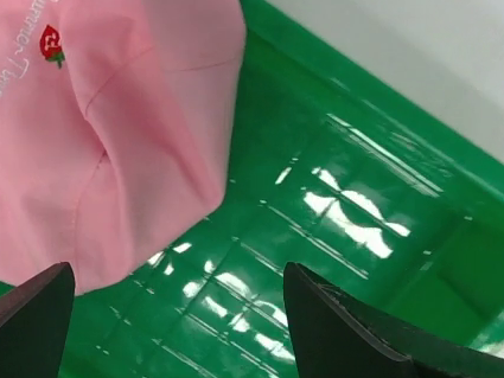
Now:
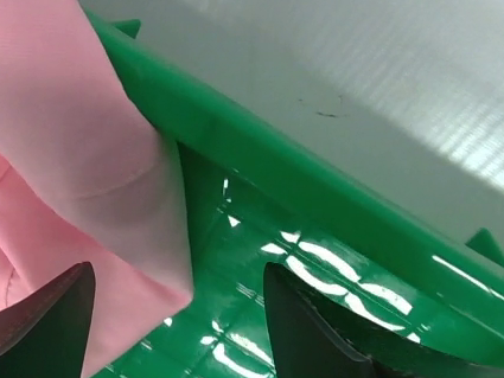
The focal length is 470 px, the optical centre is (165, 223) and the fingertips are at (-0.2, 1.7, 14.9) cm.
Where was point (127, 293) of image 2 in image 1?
[174, 194]
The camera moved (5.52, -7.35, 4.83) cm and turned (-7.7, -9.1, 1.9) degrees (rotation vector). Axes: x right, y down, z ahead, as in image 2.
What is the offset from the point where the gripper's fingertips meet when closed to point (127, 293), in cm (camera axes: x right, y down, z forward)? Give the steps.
In image 1: (174, 194)
Lens distortion: small
Corrected for the turn = (174, 194) rotated by (7.7, 9.1, -1.9) degrees = (248, 127)
Parallax in y = 127 - 293 = -166 px
Pixels from centre = 127 - 223 = -96 px
Depth = (focal length * move down - pixels from centre * move ahead) / parallax = (470 * (-7.35) - (-96) * 4.83) / (-166) = (-3454.5 - (-463.68)) / (-166) = -2990.82 / (-166) = 18.0 cm
Right of the camera = (x - centre x) * depth / focal length = (127 - 165) * 18.0 / 470 = -1.5 cm
Down from the camera = (y - centre y) * depth / focal length = (293 - 223) * 18.0 / 470 = 2.7 cm
From the fingertips = (right, down, depth) - fingertips = (-1.5, 2.7, 18.0) - (-0.2, 1.7, 14.9) = (-1.3, 1.0, 3.1) cm
Is that point where the fingertips would close? no
